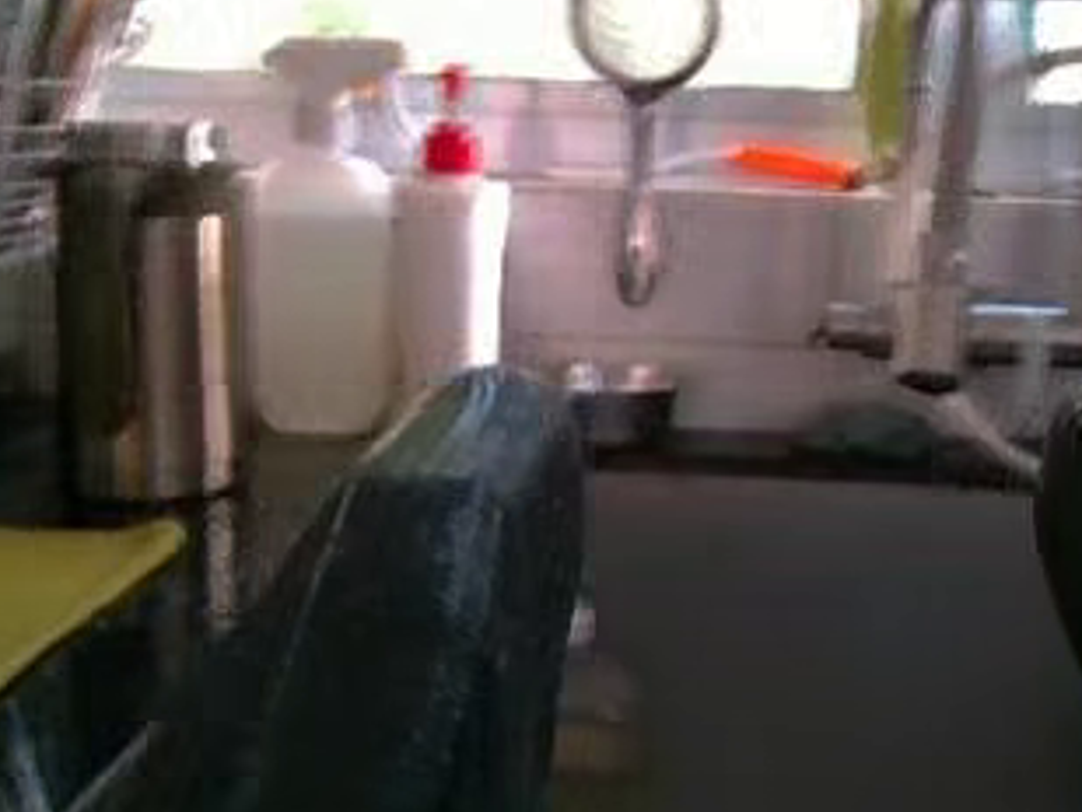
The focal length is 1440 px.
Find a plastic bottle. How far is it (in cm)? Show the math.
Pixel: (323, 327)
Opposite edges: (321, 432), (329, 40)
Apparent size = sqrt((329 - 321)**2 + (432 - 40)**2) = 392 px
Actual size ~ 19.4 cm
Distance = focal length * actual size / apparent size = 1440 * 19.4 / 392 = 71.3 cm
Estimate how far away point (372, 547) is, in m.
0.07
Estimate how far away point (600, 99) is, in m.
0.76
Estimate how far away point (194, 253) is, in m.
0.61
